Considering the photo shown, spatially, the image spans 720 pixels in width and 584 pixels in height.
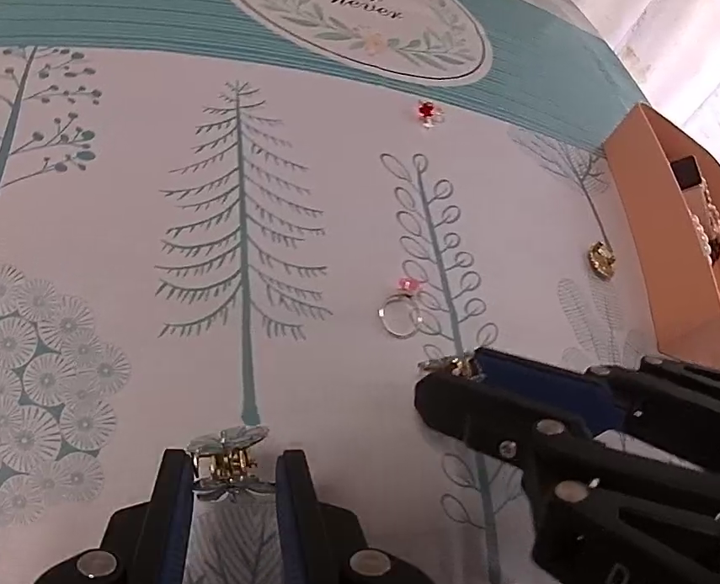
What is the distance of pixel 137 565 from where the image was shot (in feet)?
0.233

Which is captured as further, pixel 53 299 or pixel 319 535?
pixel 53 299

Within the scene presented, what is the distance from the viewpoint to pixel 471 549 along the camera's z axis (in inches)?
6.40

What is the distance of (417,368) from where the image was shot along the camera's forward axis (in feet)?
0.616

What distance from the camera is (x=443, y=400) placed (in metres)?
0.150

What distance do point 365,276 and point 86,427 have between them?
0.114 m

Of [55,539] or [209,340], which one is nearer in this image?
[55,539]

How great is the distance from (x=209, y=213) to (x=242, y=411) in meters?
0.076

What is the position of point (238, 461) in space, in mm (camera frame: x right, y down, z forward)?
(-28, 41, 117)

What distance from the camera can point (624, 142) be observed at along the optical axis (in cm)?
31.7

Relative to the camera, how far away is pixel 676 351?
250 mm

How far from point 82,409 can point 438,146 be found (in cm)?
20.4

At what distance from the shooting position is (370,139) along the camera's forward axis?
0.782ft

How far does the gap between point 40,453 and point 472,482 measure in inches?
5.68

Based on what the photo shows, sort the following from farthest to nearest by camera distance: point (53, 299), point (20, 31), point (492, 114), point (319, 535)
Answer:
point (492, 114), point (20, 31), point (53, 299), point (319, 535)

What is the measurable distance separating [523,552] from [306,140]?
19.0cm

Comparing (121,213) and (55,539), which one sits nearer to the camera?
(55,539)

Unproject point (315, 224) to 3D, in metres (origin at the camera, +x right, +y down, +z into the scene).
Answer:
(-0.017, -0.026, 0.201)

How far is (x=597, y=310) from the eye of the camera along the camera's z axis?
0.812 feet

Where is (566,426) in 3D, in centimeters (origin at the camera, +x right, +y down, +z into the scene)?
(5.5, 3.3, 12.4)

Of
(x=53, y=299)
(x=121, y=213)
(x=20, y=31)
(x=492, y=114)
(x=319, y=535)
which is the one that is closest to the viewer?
(x=319, y=535)

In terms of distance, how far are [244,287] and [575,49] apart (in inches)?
16.98

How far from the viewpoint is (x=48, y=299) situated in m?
0.145
